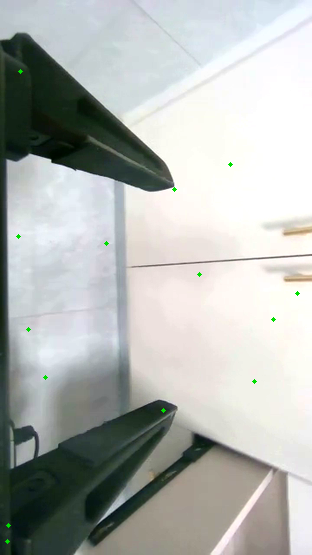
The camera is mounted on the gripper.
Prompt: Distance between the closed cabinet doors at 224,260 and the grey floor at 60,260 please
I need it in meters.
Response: Around 0.472 metres

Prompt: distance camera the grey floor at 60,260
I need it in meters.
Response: Around 0.820 metres

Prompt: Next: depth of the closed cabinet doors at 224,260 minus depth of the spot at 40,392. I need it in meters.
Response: Around -0.157 metres

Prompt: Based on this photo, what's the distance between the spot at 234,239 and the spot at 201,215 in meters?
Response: Around 0.102 metres

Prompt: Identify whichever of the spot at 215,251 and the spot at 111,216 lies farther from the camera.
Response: The spot at 111,216

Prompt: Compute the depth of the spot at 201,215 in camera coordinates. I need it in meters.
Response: Around 0.648 metres

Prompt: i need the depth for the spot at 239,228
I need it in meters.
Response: Around 0.585 metres

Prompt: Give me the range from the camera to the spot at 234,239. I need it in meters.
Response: Around 0.594 metres

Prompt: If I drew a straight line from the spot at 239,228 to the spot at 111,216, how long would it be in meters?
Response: Around 0.487 metres

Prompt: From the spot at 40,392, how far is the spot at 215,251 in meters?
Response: Around 0.602 metres

